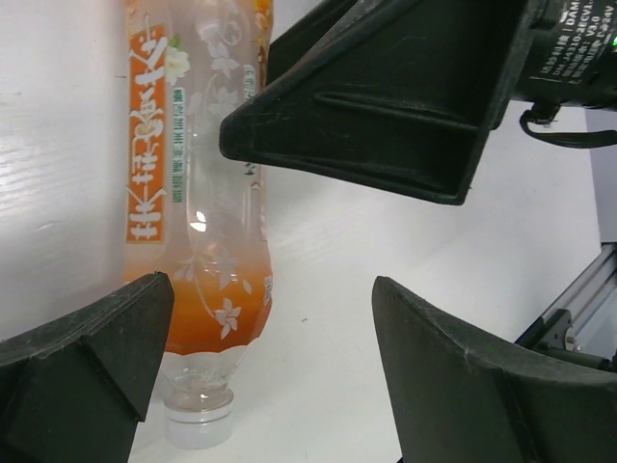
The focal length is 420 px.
Prompt: For this image, determine the depth of the surface at (x=284, y=107).
A) 132 mm
B) 67 mm
Response: A) 132 mm

Prompt: Could you estimate how far the surface at (x=236, y=73) is from the camera?
A) 168 mm
B) 712 mm
C) 346 mm
Response: A) 168 mm

Prompt: Guess how far the surface at (x=310, y=313) is from the lens.
A) 269 mm
B) 583 mm
Response: A) 269 mm

Prompt: distance from camera to the surface at (x=424, y=35)?
A) 481 mm
B) 195 mm
C) 306 mm
D) 124 mm
Response: D) 124 mm

Prompt: Depth reading at the surface at (x=67, y=356)?
A) 150 mm
B) 77 mm
C) 40 mm
Response: B) 77 mm

Prompt: Who's closer to the camera, the surface at (x=303, y=128) or the surface at (x=499, y=343)?
A) the surface at (x=499, y=343)
B) the surface at (x=303, y=128)
Response: A) the surface at (x=499, y=343)

